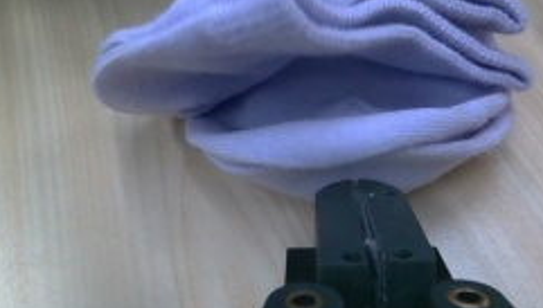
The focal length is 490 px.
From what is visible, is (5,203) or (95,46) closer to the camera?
(5,203)

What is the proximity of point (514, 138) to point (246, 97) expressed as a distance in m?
0.068

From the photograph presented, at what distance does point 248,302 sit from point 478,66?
7.1 centimetres

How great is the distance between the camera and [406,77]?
10.3 centimetres

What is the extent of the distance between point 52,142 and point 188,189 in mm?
48

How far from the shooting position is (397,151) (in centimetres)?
9.1

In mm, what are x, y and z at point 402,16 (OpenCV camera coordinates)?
(25, -26, 93)

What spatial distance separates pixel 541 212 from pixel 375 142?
5.0 cm

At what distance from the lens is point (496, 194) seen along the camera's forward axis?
0.112 m

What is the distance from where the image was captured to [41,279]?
0.406 feet

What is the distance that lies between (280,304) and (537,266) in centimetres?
6.8

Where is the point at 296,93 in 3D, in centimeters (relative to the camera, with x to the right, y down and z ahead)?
(0.6, -1.3, 10.6)

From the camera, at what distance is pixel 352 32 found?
0.294ft

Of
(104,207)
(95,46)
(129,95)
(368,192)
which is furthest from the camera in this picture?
(95,46)

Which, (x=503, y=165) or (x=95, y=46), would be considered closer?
(x=503, y=165)

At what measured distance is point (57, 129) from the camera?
15.2 centimetres

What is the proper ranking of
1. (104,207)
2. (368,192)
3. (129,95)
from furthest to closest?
(104,207) → (129,95) → (368,192)

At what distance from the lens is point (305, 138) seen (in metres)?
0.092

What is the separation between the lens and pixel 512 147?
11.8cm

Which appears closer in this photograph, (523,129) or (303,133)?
(303,133)

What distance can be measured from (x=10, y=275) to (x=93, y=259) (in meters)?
0.022

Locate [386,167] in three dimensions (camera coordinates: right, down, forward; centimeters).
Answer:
(2.2, 0.3, 9.4)

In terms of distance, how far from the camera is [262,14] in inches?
3.33
